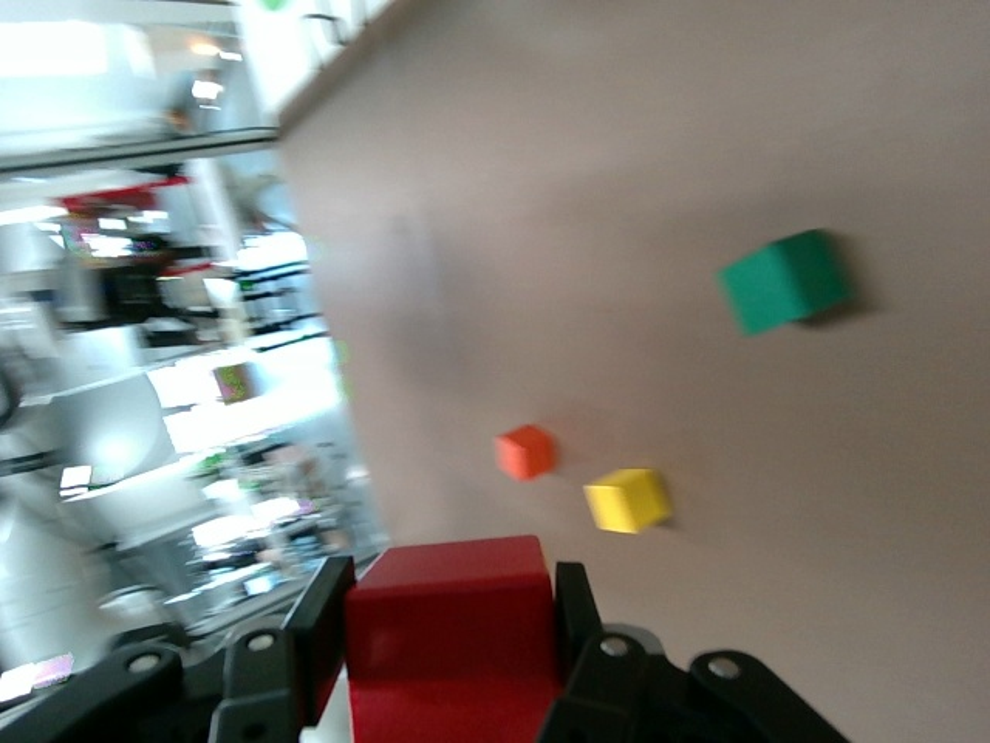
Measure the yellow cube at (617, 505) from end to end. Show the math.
Real size ≈ 7.6 cm
Opposite edges: (594, 516), (660, 486)
Size in the image = sqrt((660 - 594)^2 + (516 - 486)^2) = 72 px
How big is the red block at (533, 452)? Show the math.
Real size ≈ 7.5 cm
Opposite edges: (497, 452), (554, 452)
Size in the image = 554 - 497 = 57 px
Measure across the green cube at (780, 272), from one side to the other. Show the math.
Real size ≈ 5.0 cm
Opposite edges: (767, 244), (801, 319)
Size in the image = sqrt((801 - 767)^2 + (319 - 244)^2) = 82 px
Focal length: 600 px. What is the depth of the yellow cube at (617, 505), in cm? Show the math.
Depth = focal length * real size / size in the image = 600 * 7.6 / 72 = 63.3 cm
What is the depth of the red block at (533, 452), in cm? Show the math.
Depth = focal length * real size / size in the image = 600 * 7.5 / 57 = 78.9 cm
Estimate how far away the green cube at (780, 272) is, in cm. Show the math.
Depth = focal length * real size / size in the image = 600 * 5.0 / 82 = 36.6 cm
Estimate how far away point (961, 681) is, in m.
0.395
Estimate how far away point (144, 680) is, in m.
0.102
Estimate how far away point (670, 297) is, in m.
0.514
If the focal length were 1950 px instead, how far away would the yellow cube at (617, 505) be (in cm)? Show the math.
Depth = focal length * real size / size in the image = 1950 * 7.6 / 72 = 205.8 cm
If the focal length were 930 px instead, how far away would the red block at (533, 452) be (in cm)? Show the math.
Depth = focal length * real size / size in the image = 930 * 7.5 / 57 = 122.4 cm
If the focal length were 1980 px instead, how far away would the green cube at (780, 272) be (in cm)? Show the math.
Depth = focal length * real size / size in the image = 1980 * 5.0 / 82 = 120.7 cm
